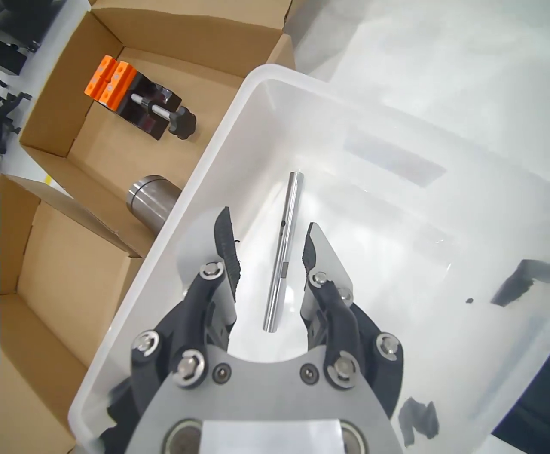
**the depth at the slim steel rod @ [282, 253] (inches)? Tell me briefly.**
7.8 inches.

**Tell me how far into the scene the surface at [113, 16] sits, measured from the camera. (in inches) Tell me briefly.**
About 9.6 inches.

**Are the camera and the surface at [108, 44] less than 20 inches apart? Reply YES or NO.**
YES.

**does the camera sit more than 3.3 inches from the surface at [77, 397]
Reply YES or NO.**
YES.

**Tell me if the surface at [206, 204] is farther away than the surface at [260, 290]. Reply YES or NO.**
NO.

